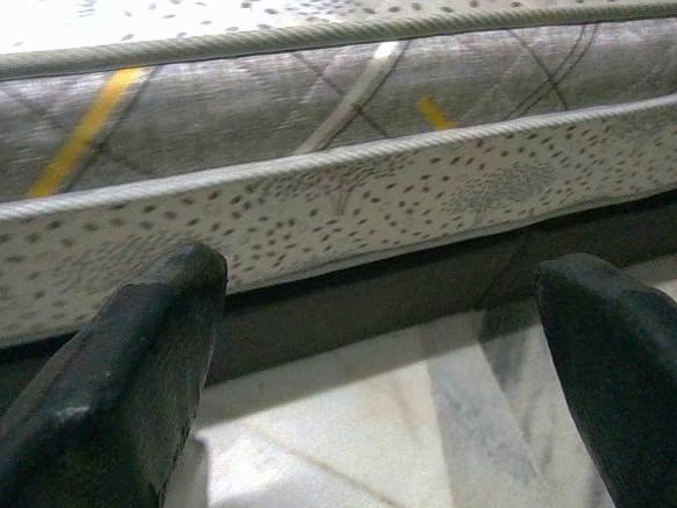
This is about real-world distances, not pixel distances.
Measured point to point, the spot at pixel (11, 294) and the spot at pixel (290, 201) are 7 inches apart.
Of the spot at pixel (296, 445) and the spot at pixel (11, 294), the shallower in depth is the spot at pixel (11, 294).
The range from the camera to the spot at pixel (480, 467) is 23 inches.
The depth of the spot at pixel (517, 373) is 25 inches.
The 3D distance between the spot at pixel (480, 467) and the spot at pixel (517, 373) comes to 5 inches.
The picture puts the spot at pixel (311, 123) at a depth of 11 inches.
